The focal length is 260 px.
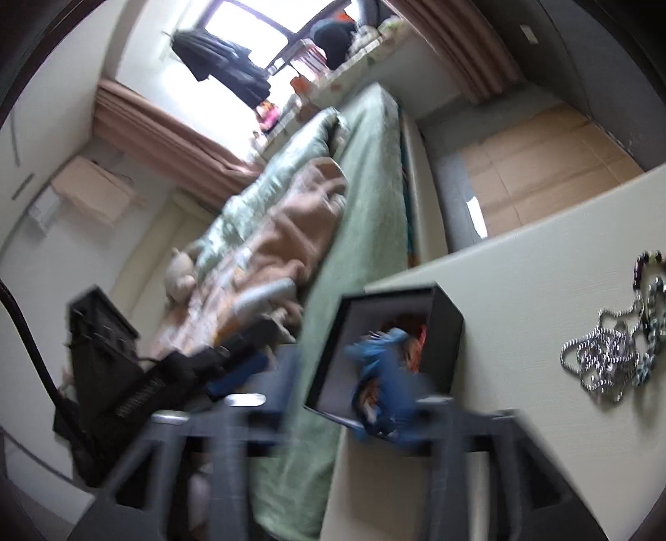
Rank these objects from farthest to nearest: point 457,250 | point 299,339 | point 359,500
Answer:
point 457,250, point 299,339, point 359,500

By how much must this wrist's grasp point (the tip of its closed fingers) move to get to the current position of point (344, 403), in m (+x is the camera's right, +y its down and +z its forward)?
(0.006, 0.075, 0.100)

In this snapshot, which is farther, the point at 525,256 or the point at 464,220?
the point at 464,220

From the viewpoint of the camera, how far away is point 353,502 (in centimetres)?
17.3

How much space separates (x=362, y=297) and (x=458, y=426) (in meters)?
0.18

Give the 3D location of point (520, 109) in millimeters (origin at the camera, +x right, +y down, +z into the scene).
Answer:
(905, -875, 786)

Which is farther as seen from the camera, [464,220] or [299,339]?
[464,220]

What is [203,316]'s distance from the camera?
62.1 centimetres

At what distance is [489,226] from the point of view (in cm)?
72.9

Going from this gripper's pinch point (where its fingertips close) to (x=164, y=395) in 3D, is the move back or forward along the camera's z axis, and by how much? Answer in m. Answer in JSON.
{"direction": "back", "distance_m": 0.040}

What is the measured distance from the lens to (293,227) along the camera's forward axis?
18.37 inches

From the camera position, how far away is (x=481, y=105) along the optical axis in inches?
40.38

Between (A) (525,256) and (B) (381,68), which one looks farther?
(B) (381,68)

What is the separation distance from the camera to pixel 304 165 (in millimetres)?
704

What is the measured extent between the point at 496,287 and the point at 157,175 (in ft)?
9.19

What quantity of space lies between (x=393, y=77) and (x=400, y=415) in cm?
165.0

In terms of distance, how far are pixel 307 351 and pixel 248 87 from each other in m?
2.12

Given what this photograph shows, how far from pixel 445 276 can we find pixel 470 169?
949mm

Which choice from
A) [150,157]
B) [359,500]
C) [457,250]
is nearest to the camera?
[359,500]

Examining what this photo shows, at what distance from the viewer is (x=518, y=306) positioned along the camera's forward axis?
16.8 centimetres

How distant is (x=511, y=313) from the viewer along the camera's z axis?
17.1cm

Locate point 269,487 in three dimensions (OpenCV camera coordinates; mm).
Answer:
(-89, 264, 252)

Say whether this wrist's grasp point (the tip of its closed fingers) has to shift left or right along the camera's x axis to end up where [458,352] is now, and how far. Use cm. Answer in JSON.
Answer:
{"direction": "right", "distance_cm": 10.0}

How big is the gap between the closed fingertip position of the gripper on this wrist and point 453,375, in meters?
0.11

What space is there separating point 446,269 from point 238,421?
235 mm

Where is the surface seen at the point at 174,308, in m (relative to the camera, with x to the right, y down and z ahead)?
(-1.066, 0.139, 1.437)

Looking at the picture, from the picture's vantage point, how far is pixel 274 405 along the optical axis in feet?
0.23
